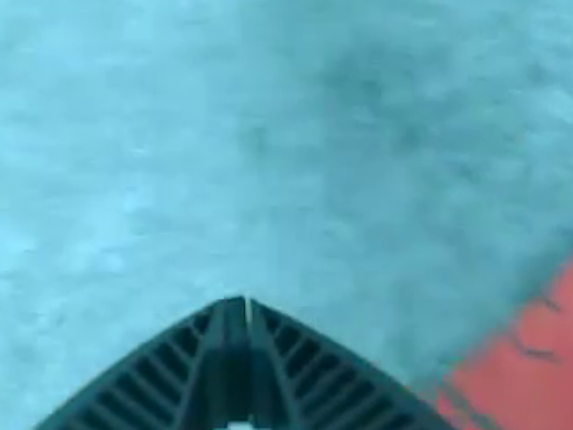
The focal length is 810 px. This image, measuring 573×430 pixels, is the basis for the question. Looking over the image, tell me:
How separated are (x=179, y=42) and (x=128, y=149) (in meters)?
0.036

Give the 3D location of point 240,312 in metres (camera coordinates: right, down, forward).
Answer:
(-0.007, 0.016, 0.130)

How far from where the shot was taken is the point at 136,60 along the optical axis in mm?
247

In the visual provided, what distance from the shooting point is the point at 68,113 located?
250mm

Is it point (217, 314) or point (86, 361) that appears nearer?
point (217, 314)

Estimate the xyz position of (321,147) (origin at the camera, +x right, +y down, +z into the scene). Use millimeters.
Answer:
(10, -20, 235)

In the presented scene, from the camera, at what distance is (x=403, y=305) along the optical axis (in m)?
0.226

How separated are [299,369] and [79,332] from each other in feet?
0.465

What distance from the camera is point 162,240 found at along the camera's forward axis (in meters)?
0.241

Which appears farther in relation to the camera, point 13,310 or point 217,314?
point 13,310

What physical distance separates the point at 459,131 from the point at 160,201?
9.0 centimetres

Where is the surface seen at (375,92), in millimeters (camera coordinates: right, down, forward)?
(26, -36, 233)

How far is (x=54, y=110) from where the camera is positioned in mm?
251

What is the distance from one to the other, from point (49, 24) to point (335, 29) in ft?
0.298

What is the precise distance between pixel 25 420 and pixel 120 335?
0.125ft

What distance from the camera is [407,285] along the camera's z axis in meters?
0.227

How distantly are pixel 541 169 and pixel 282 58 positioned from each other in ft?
0.266

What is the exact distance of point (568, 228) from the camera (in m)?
0.220

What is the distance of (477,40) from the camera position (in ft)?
0.752

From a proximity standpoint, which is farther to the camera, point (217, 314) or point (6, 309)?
point (6, 309)

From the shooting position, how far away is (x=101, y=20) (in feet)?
0.822

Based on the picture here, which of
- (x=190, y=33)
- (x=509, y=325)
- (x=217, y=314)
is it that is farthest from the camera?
(x=190, y=33)

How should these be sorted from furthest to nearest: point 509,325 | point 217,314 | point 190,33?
1. point 190,33
2. point 509,325
3. point 217,314
